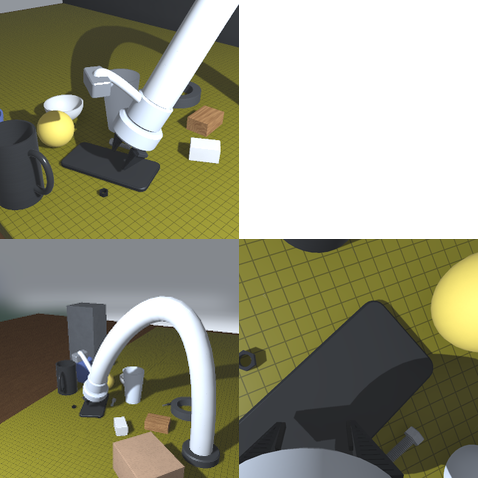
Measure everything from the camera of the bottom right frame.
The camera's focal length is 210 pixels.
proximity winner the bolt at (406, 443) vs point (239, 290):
point (239, 290)
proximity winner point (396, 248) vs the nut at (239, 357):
nut at (239, 357)
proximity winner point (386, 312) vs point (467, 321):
point (467, 321)
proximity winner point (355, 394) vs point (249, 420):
point (249, 420)
